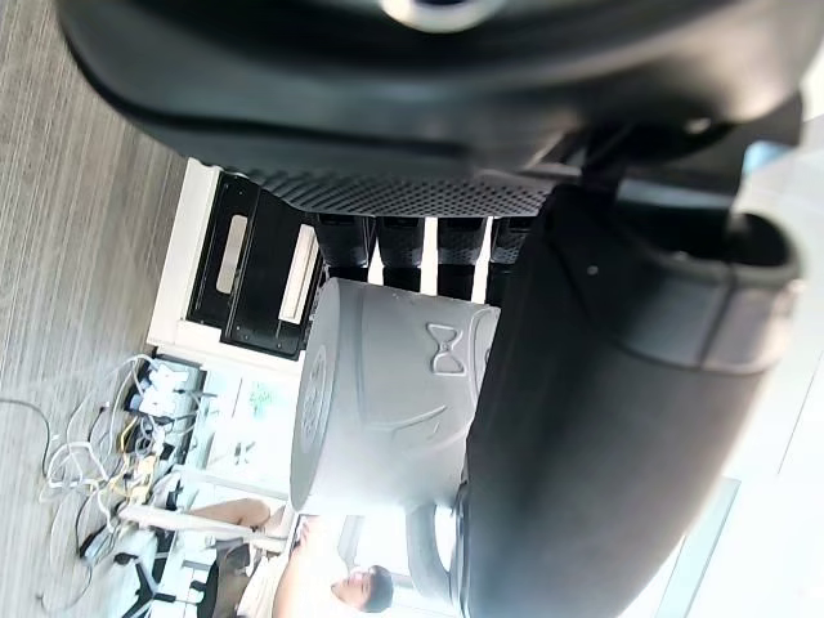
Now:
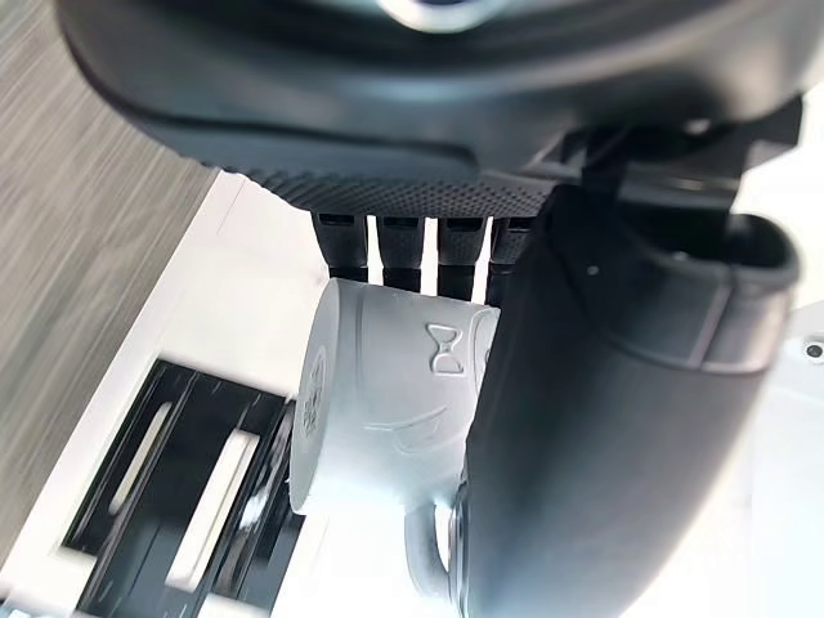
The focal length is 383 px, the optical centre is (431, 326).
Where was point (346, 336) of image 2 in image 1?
moved
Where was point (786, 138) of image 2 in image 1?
on the gripper
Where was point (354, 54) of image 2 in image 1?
on the gripper
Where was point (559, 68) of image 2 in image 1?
on the gripper
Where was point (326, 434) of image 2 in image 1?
moved
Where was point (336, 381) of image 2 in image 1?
moved
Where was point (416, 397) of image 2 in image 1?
moved
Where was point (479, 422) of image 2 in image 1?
on the gripper
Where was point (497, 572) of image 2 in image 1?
on the gripper
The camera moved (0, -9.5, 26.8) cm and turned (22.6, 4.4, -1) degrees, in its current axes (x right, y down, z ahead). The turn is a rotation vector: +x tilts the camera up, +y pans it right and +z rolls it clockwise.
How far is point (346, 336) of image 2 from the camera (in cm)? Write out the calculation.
Match in image 1: it moved, so can't triangulate
Depth ~ 11.4 cm
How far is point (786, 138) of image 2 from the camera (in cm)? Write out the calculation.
Match in image 1: it moves with the camera, so can't triangulate
Depth ~ 4.4 cm
